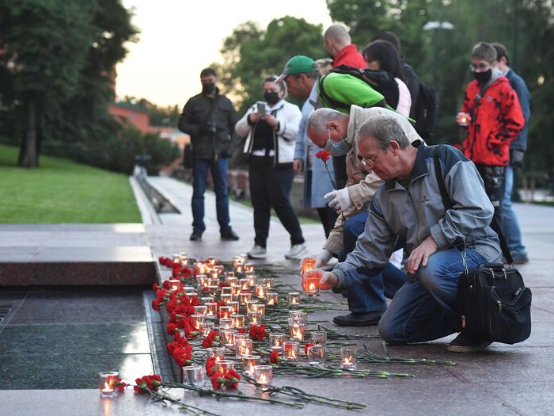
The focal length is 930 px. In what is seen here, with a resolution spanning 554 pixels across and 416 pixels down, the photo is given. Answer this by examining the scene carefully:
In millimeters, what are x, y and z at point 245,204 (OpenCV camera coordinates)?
(-928, -117, 27581)

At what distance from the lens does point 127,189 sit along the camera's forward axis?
34050 mm

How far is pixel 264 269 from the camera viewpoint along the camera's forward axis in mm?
8102

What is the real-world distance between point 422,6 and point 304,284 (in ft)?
180

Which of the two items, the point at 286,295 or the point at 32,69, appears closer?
the point at 286,295

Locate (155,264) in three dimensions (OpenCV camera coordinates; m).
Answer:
(-1.07, 0.49, 8.15)

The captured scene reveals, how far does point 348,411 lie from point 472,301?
4.06ft

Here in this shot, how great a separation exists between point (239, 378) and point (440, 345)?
146 centimetres

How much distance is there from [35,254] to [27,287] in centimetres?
41

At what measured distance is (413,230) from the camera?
4.77m

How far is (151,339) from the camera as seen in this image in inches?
244

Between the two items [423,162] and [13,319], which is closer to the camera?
[423,162]

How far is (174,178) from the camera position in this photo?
70214 millimetres

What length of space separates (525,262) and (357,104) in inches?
138

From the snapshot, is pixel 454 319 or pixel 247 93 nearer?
pixel 454 319

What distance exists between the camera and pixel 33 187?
98.2 ft

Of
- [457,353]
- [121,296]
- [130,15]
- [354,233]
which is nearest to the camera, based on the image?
[457,353]

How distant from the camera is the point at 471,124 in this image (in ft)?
29.7

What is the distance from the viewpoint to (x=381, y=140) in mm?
4502

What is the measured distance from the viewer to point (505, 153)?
8.95 meters

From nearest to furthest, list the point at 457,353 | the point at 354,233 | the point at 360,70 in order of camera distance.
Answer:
the point at 457,353, the point at 354,233, the point at 360,70

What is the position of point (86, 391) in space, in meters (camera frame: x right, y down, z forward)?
(-0.77, 0.75, 3.77)

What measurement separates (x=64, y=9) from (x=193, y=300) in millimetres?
44656
